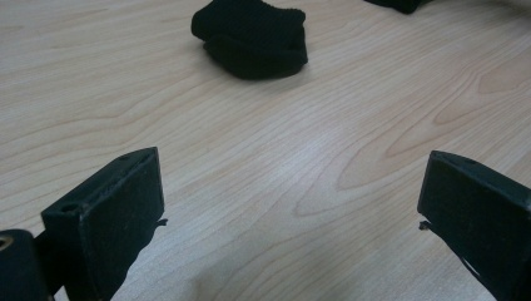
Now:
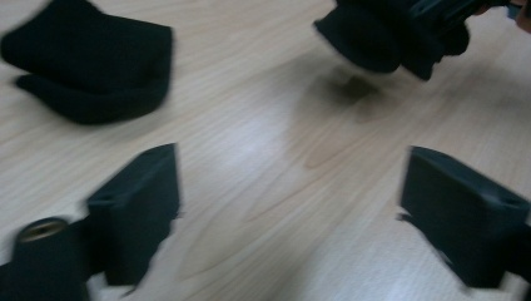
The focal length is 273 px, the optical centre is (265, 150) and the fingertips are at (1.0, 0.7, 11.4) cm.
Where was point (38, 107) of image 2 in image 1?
[211, 66]
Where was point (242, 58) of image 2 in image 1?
[362, 39]
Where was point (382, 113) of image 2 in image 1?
[507, 86]
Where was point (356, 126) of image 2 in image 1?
[479, 95]
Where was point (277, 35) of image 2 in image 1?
[390, 23]
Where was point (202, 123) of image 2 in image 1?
[337, 84]
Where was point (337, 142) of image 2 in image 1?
[462, 107]
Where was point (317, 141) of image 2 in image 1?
[442, 104]
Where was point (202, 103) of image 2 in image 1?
[334, 70]
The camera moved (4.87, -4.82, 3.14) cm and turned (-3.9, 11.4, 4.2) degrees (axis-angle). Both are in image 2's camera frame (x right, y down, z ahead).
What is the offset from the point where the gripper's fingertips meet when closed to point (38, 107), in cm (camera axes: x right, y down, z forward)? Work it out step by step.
Same point in image 1: (211, 66)
Lens distortion: small
With the camera's turn undone = (211, 66) rotated by (3.9, -11.4, -4.2) degrees = (142, 46)
Disparity in x = 142 - 38 = 104 px
Pixels from centre = 142 - 265 = -123 px
Depth = (focal length · move right - pixels from centre · move ahead) / disparity = (273 · 4.87 - (-123) · 3.14) / 104 = (1329.51 - (-386.22)) / 104 = 1715.73 / 104 = 16.5 cm
Right of the camera ≈ -13.9 cm
Down from the camera ≈ -2.7 cm
From the fingertips = (right, down, depth) - fingertips = (-13.9, -2.7, 16.5) - (1.0, 0.7, 11.4) = (-14.9, -3.4, 5.1) cm
Between the fingers? no
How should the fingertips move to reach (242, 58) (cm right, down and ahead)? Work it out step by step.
Same point in image 1: (362, 39)
Lens distortion: small
With the camera's turn undone = (362, 39) rotated by (3.9, -11.4, -4.2) degrees = (297, 18)
Disparity in x = 297 - 242 = 55 px
Pixels from centre = 297 - 265 = 32 px
Depth = (focal length · move right - pixels from centre · move ahead) / disparity = (273 · 4.87 - 32 · 3.14) / 55 = (1329.51 - 100.48) / 55 = 1229.03 / 55 = 22.3 cm
Right of the camera = (x - centre x) · depth / focal length = (242 - 265) · 22.3 / 273 = -1.9 cm
Down from the camera = (y - centre y) · depth / focal length = (58 - 150) · 22.3 / 273 = -7.5 cm
From the fingertips = (right, down, depth) - fingertips = (-1.9, -7.5, 22.3) - (1.0, 0.7, 11.4) = (-2.9, -8.2, 10.9) cm
Between the fingers? no
